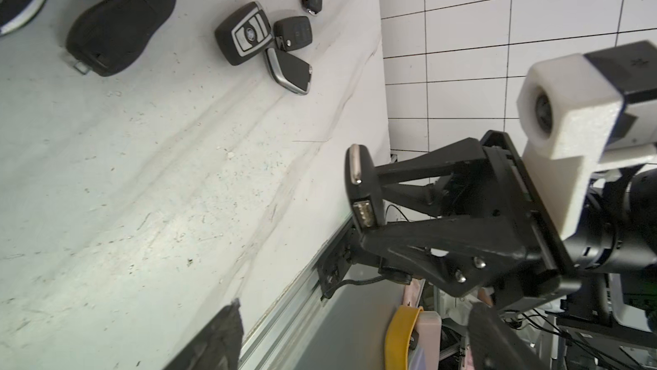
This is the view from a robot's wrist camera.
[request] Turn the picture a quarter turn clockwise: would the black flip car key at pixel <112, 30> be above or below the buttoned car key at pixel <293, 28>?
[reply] above
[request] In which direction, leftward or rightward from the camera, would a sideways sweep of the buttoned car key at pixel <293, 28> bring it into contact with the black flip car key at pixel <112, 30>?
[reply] leftward
